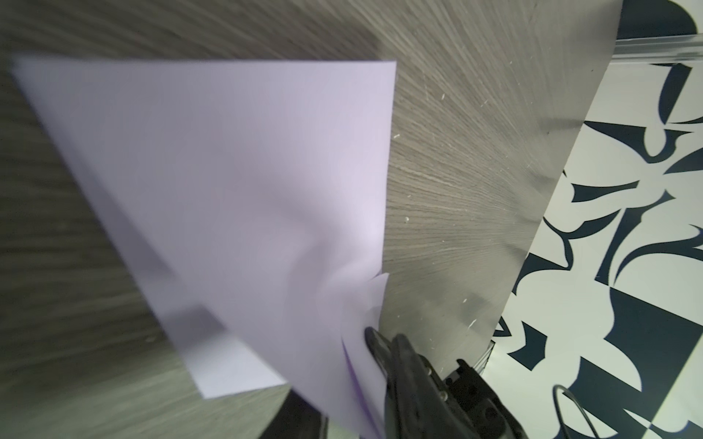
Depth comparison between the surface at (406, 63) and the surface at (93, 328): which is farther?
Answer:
surface at (406, 63)
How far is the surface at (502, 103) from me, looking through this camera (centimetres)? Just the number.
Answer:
20.2
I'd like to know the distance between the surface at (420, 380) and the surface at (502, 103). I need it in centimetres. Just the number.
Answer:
20.9
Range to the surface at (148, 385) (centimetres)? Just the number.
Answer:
8.0
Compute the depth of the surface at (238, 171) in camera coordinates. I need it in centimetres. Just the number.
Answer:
7.6
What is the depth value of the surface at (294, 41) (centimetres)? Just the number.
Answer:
7.6
